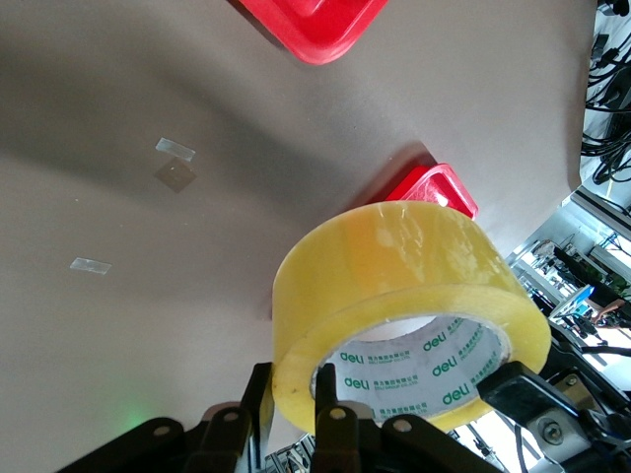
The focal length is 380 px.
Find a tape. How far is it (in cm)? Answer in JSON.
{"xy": [397, 293], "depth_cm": 12.3}
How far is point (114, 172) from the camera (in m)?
0.282
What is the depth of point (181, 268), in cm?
39.4
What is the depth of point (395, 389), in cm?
19.5
